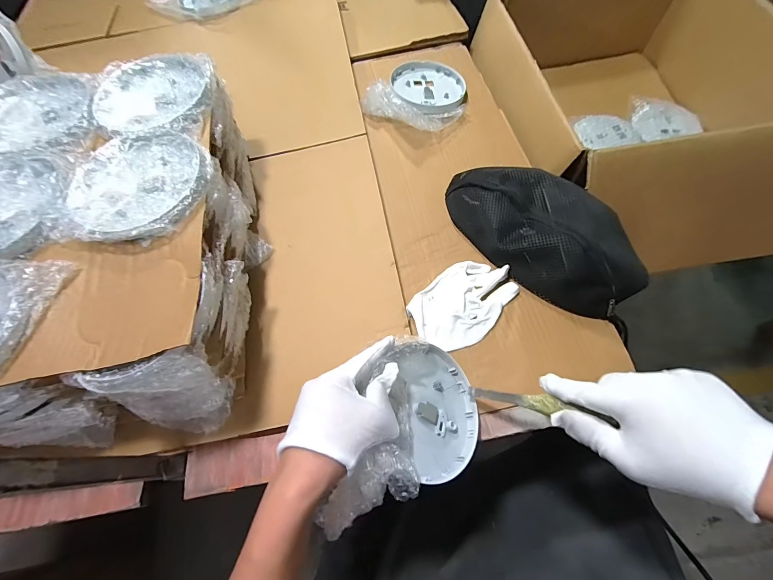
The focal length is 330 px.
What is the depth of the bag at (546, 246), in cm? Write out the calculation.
Opposite edges: (451, 179), (647, 287)
Real span ≈ 29.9 cm
Span in the image = √((647 - 451)² + (287 - 179)²) = 224 px
Depth = focal length × real span / span in the image = 330 × 29.9 / 224 = 44.0 cm
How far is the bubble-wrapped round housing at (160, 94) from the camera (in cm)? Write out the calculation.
Opposite edges: (92, 102), (211, 87)
Real span ≈ 14.9 cm
Span in the image = √((211 - 92)² + (102 - 87)²) = 120 px
Depth = focal length × real span / span in the image = 330 × 14.9 / 120 = 41.0 cm
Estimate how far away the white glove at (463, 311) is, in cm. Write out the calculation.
Opposite edges: (421, 338), (508, 266)
Real span ≈ 14.8 cm
Span in the image = √((508 - 421)² + (338 - 266)²) = 113 px
Depth = focal length × real span / span in the image = 330 × 14.8 / 113 = 43.2 cm
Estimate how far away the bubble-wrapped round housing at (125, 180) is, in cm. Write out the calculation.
Opposite edges: (67, 188), (209, 188)
Real span ≈ 14.8 cm
Span in the image = 209 - 67 = 142 px
Depth = focal length × real span / span in the image = 330 × 14.8 / 142 = 34.4 cm
